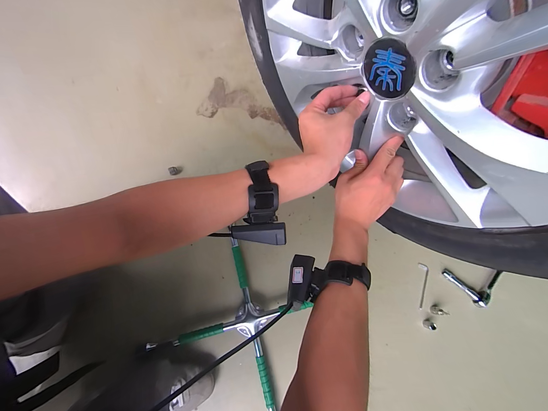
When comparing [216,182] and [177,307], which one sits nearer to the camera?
[216,182]

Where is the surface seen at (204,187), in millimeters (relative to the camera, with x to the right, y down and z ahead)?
(-77, -21, 256)

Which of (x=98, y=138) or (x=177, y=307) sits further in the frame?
(x=98, y=138)

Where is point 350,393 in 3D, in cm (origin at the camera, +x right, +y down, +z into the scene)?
(7.0, 17.3, 21.2)

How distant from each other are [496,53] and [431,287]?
1.840 ft

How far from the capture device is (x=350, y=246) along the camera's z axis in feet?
1.042

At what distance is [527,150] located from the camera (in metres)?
0.198

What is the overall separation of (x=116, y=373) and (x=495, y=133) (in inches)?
28.10

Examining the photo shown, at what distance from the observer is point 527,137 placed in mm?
198

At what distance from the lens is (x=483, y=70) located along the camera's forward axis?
7.70 inches

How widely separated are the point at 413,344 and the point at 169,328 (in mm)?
562

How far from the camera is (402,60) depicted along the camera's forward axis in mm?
242

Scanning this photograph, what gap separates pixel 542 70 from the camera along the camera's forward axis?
0.680ft

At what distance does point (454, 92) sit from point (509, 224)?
16.0 cm

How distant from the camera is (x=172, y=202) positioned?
243 mm

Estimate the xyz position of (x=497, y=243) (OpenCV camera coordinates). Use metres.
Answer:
(0.260, 0.044, 0.269)

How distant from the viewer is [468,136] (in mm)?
224

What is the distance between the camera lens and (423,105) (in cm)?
24.3

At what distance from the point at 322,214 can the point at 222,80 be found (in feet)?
1.662

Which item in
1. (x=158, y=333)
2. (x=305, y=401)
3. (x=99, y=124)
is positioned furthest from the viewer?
(x=99, y=124)

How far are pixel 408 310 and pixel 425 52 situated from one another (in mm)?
559

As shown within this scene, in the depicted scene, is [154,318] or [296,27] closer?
[296,27]

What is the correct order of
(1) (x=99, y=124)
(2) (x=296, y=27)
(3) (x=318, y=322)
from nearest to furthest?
(3) (x=318, y=322)
(2) (x=296, y=27)
(1) (x=99, y=124)
